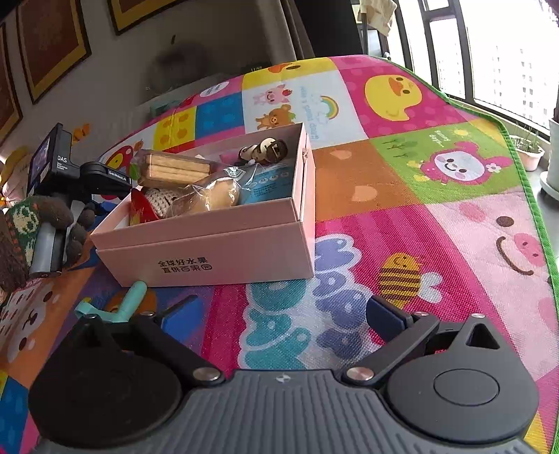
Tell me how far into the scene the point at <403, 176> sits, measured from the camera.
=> 11.1 in
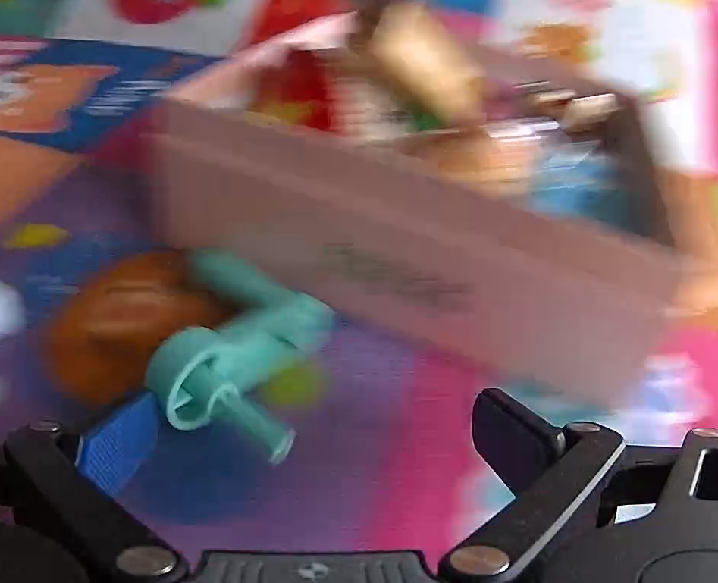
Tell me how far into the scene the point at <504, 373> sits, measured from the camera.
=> 8.0 in
